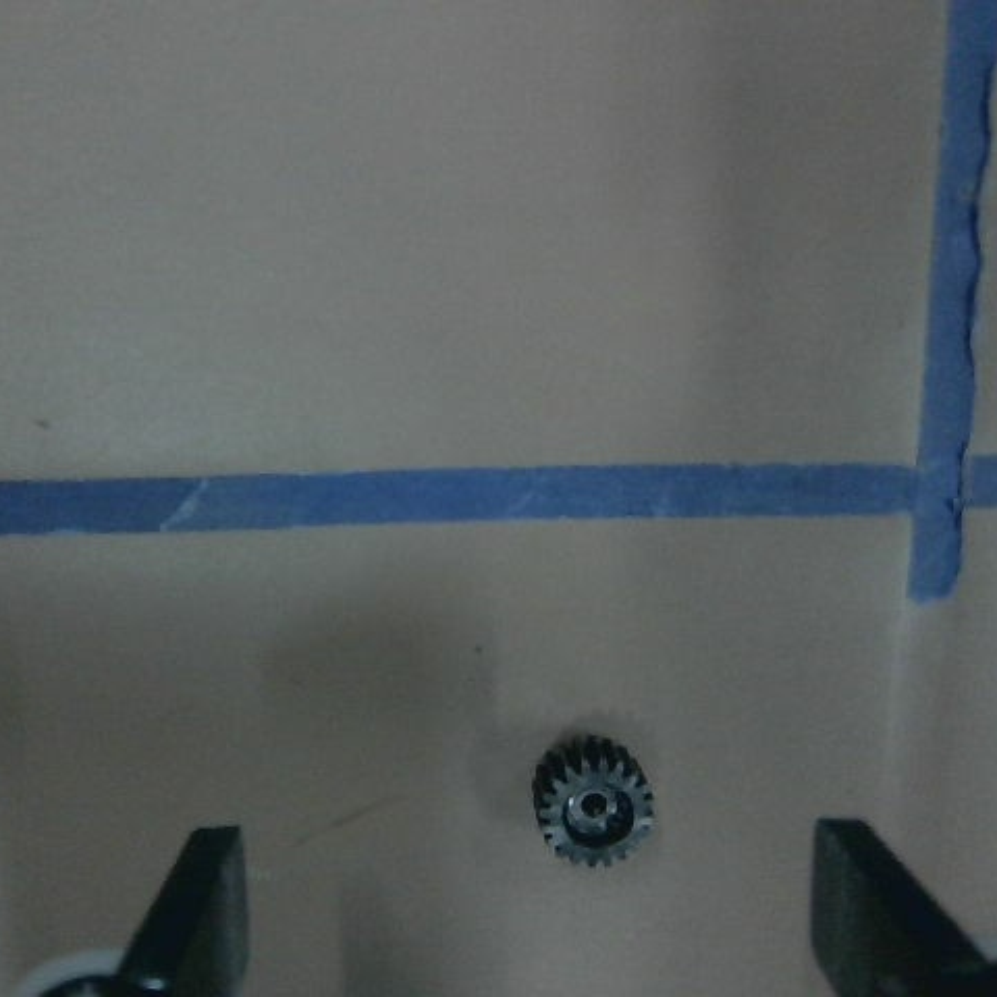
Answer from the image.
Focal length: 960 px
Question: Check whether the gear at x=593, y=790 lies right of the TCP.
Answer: yes

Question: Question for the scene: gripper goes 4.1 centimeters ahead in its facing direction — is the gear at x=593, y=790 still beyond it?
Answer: no

